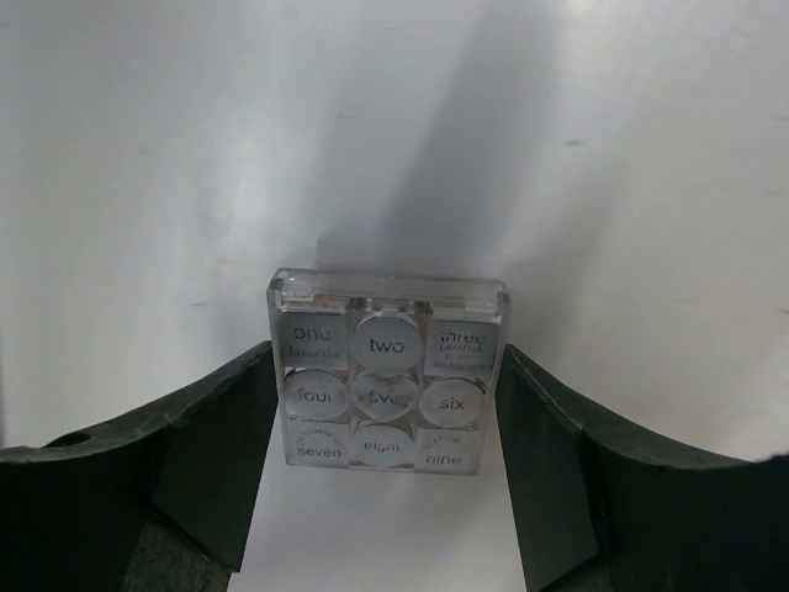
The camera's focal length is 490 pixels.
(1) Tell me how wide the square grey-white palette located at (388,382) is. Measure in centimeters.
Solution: 6 centimeters
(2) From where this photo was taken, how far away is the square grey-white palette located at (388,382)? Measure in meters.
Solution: 0.14 meters
